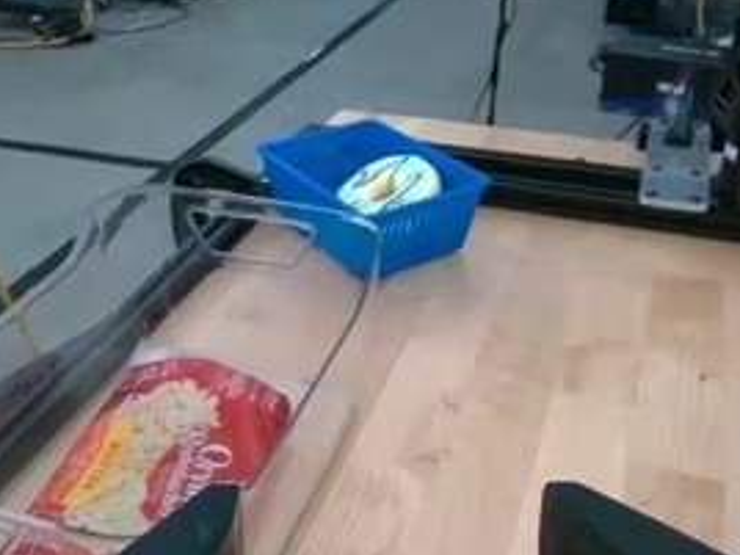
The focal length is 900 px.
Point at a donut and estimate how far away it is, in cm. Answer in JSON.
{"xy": [393, 183], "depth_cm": 62.9}
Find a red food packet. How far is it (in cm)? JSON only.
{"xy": [183, 429], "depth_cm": 45.4}
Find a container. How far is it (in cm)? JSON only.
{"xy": [183, 277], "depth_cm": 61.5}
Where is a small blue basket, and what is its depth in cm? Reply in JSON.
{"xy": [313, 158], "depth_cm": 70.1}
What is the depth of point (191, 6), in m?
4.47
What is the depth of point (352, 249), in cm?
61.8
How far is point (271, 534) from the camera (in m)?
0.42
